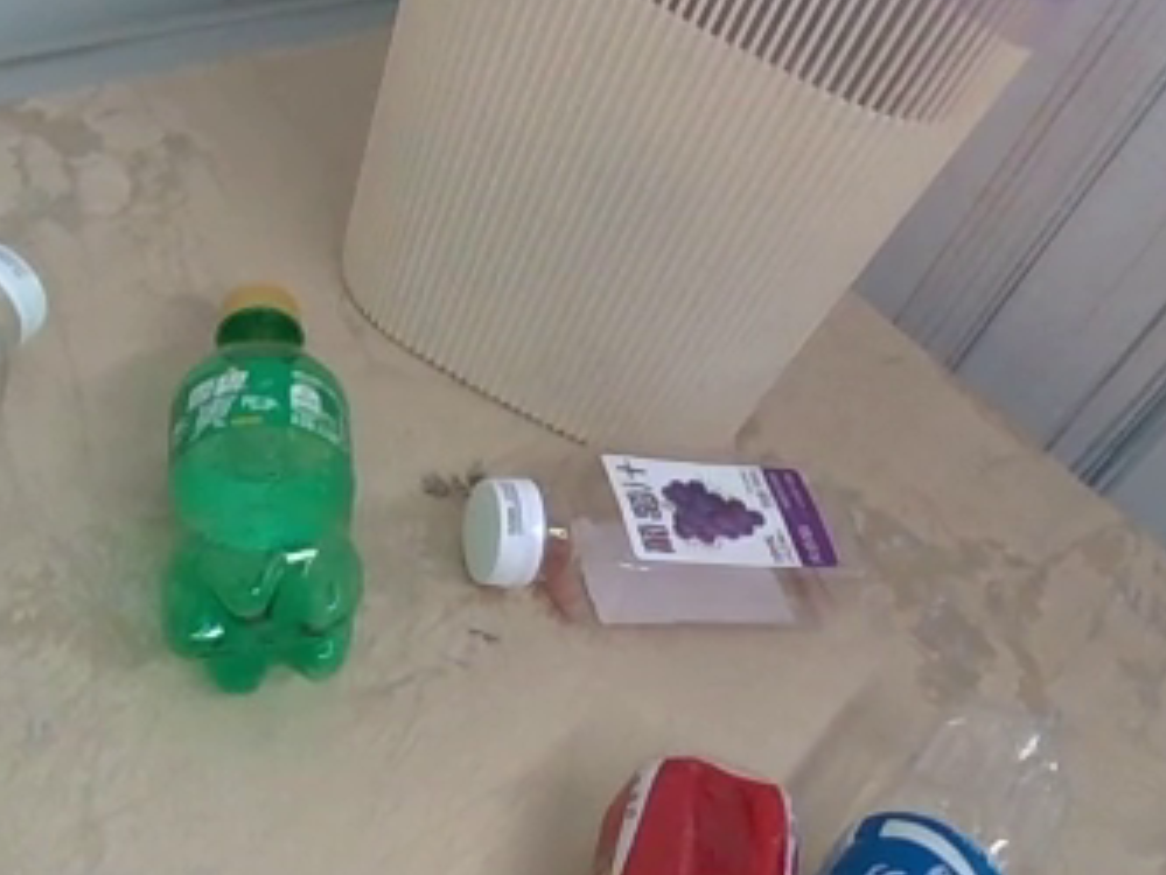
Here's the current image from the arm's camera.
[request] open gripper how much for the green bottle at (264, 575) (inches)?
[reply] 2.2 in
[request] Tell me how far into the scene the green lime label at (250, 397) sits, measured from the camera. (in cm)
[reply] 45.1 cm
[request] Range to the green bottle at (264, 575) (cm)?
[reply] 41.3 cm
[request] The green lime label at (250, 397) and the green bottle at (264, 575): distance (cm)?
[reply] 6.9 cm
